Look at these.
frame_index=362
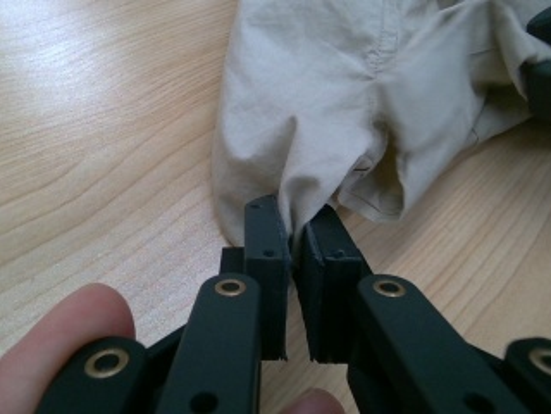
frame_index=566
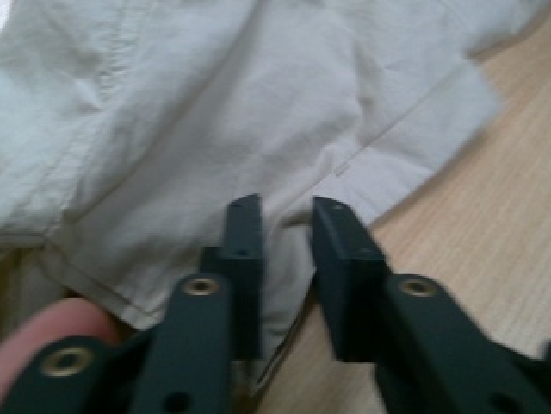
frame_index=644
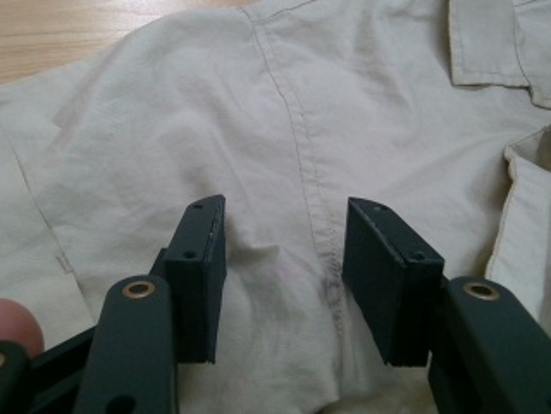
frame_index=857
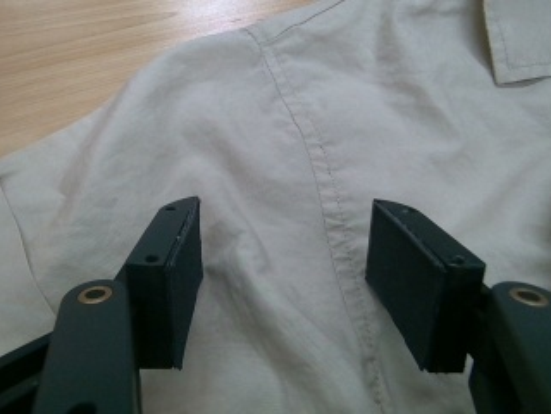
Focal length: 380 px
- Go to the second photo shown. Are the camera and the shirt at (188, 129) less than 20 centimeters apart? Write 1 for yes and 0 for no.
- 1
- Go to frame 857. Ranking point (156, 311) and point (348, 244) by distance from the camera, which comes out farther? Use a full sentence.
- When point (156, 311) and point (348, 244) are compared by camera distance, the farther is point (348, 244).
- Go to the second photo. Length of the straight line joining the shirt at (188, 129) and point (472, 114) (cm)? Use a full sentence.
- Measured point to point, the shirt at (188, 129) and point (472, 114) are 9.7 centimeters apart.
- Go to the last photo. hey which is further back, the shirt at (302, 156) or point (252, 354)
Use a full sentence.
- Between the shirt at (302, 156) and point (252, 354), the object deeper in the scene is the shirt at (302, 156).
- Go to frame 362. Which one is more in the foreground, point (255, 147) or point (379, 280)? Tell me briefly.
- Depth-wise, of point (255, 147) and point (379, 280), the nearer is point (379, 280).
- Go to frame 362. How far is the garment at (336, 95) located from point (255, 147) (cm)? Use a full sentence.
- Going straight from the garment at (336, 95) to point (255, 147) covers 2.6 centimeters.
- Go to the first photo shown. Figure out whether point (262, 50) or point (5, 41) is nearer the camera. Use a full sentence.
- Of point (5, 41) and point (262, 50), the camera is closer to point (262, 50).
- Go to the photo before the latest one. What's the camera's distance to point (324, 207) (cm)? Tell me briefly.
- Looking through the camera, point (324, 207) is about 11.9 centimeters away.
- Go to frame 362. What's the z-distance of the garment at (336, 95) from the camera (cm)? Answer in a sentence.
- The camera's distance to the garment at (336, 95) comes out to 10.0 centimeters.
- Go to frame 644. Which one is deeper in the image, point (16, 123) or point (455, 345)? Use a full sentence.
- Ranking point (455, 345) and point (16, 123) by depth, the farther comes out as point (16, 123).
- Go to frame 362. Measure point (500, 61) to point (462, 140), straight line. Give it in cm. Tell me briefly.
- Point (500, 61) and point (462, 140) are 3.1 centimeters apart.
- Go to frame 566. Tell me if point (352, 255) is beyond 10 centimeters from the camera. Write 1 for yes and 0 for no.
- 0
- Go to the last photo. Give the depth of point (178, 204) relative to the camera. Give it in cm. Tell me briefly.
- The distance between the lens and point (178, 204) is 9.2 centimeters.
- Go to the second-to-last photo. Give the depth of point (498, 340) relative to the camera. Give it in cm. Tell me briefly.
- The camera's distance to point (498, 340) comes out to 5.7 centimeters.
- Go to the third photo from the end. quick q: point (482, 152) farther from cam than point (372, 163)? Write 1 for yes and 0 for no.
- 1
